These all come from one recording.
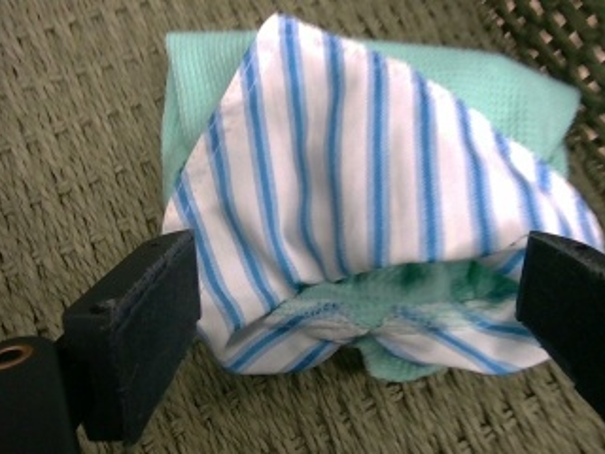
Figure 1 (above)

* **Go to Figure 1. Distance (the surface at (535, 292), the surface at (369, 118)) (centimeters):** 5.7
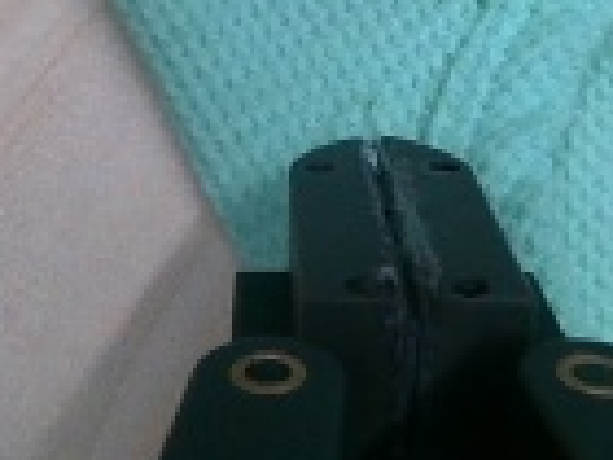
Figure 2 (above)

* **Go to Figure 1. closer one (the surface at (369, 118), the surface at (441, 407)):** surface at (369, 118)
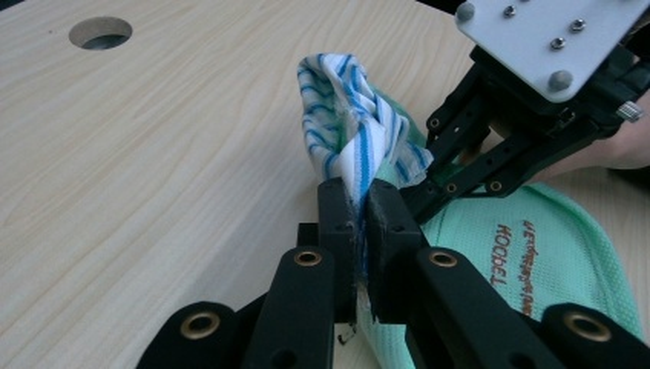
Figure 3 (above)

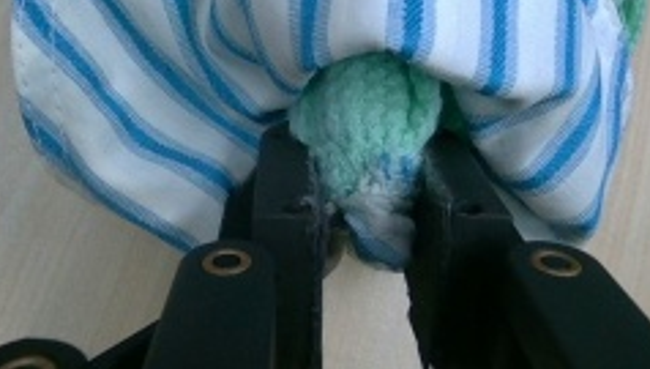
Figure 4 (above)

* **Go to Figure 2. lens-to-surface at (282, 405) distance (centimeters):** 6.8
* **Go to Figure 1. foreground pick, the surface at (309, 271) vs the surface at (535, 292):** surface at (535, 292)
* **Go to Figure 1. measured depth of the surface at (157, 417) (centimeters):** 14.6
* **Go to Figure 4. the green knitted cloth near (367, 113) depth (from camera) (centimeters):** 8.6
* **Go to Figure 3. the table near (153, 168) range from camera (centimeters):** 22.1
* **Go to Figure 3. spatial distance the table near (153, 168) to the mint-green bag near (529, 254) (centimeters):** 25.3
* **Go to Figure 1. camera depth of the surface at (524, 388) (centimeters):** 15.2
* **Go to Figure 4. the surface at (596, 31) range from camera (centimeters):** 8.5
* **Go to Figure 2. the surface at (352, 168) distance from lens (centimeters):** 9.2
